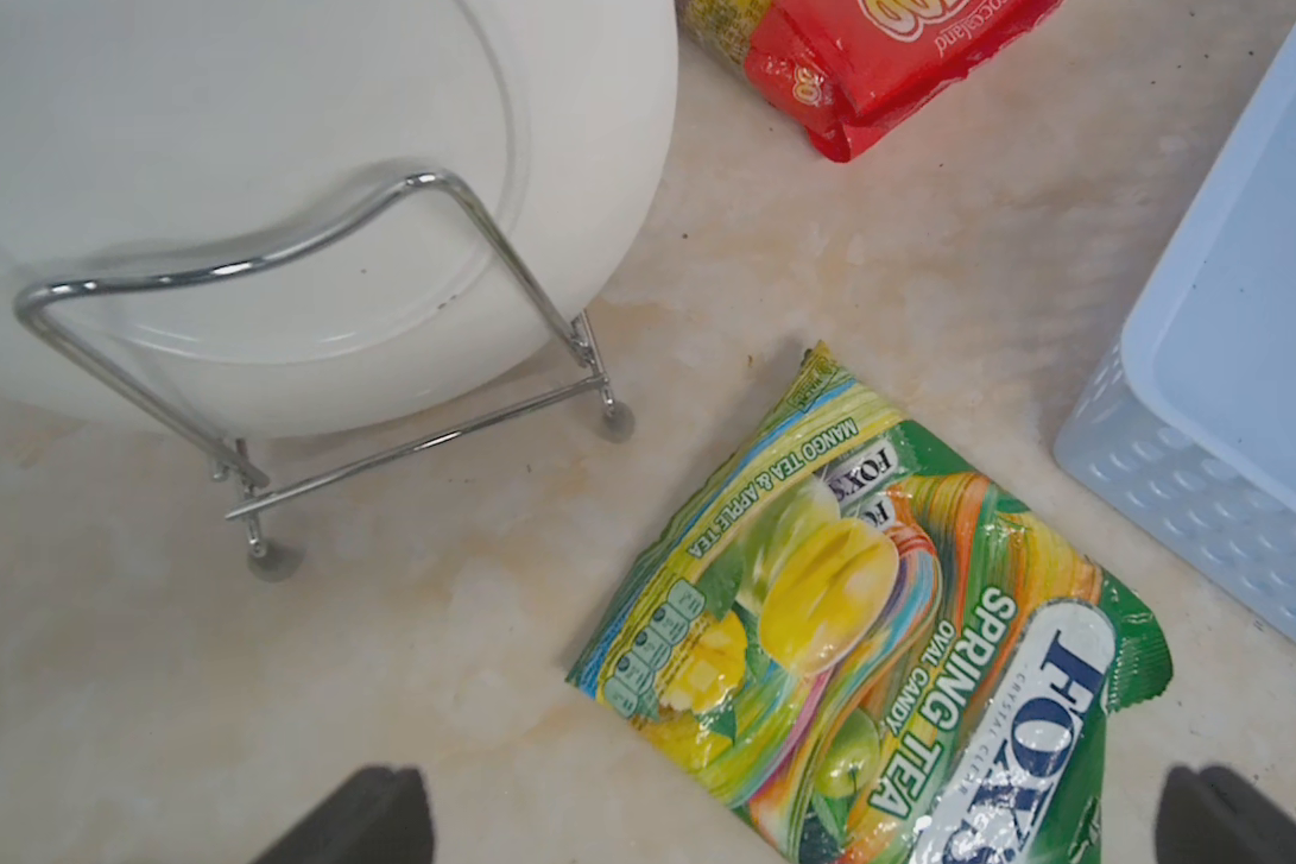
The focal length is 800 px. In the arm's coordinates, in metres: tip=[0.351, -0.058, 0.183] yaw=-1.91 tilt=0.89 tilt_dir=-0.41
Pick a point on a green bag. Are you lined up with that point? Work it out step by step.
Green bag: at (886, 667)
Where the gripper would land if it went straight down: (720, 741)
Error right in the picture ≈ 0.051 m
Error up in the picture ≈ 0.019 m
Picture right, in the arm's axes = (cos(yaw), sin(yaw)) = (cos(-1.91), sin(-1.91)) = (-0.333, -0.943)
Picture up, in the arm's axes = (-sin(yaw), cos(yaw)) = (0.943, -0.333)
Move = error right × picture right + error up × picture up = 0.051 × (-0.333, -0.943) + 0.019 × (0.943, -0.333) = (0.001, -0.054) m
Goal = tip + move = (0.351, -0.058) + (0.001, -0.054) = (0.352, -0.112) m
Distance to move = √(0.001² + (-0.054)²) = 0.054 m
Lined up (within 0.02 m)? 0.054 ≥ 0.02, so no
